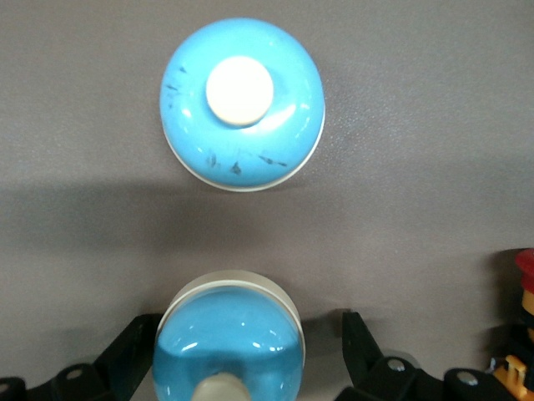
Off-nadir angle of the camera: 6 deg
